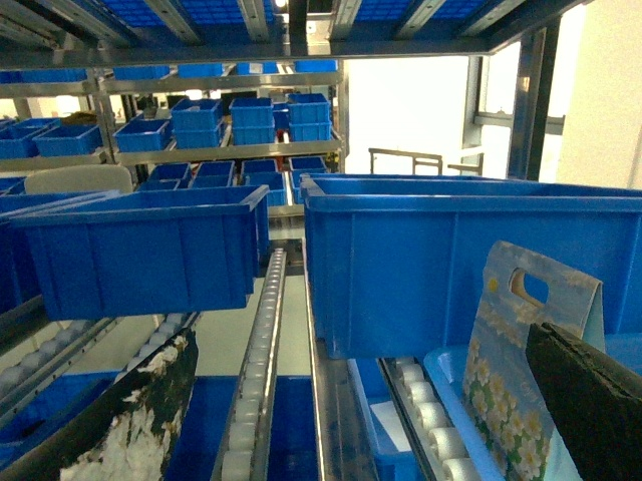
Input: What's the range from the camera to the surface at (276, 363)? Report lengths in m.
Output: 0.513 m.
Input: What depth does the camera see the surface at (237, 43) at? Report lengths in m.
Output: 0.843 m.
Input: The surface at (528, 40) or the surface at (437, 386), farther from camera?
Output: The surface at (528, 40).
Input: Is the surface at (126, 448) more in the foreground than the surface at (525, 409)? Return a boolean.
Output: True
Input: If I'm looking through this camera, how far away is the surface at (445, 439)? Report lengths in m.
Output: 0.328 m.
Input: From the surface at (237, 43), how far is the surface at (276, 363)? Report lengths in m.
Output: 0.677 m.
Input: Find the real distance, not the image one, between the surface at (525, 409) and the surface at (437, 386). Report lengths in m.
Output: 0.098 m.
